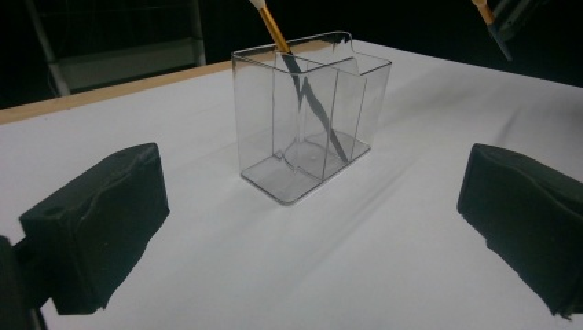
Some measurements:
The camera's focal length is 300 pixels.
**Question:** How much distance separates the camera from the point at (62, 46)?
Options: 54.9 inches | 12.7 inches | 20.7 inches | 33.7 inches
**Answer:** 54.9 inches

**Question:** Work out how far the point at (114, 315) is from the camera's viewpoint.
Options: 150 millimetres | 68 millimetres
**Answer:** 150 millimetres

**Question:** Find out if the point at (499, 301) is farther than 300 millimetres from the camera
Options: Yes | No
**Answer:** No

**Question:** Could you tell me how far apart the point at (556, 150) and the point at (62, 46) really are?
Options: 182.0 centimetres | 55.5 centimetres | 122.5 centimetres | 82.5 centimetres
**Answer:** 182.0 centimetres

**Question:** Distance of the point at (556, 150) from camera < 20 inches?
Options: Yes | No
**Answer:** Yes

